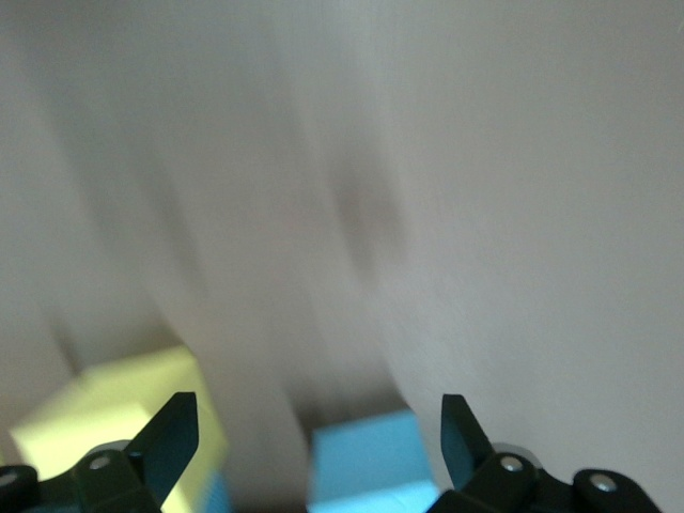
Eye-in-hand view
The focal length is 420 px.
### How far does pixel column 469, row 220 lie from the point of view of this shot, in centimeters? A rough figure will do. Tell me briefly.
Pixel column 469, row 220 appears at a camera distance of 23 centimeters.

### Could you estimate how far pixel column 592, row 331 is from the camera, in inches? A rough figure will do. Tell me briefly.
Seen from the camera, pixel column 592, row 331 lies at a depth of 9 inches.

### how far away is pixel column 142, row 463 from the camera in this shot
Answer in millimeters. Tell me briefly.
The z-distance from the camera to pixel column 142, row 463 is 114 millimeters.

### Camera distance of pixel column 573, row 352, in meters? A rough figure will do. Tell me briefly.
Measured from the camera, pixel column 573, row 352 is 0.24 meters away.

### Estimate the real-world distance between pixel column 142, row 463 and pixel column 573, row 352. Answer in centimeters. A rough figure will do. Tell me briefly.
As the crow flies, pixel column 142, row 463 to pixel column 573, row 352 is 23 centimeters.

